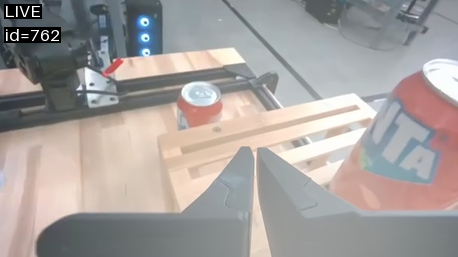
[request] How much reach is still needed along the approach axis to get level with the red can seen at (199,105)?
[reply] 9.4 in
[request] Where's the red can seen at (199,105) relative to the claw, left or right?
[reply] left
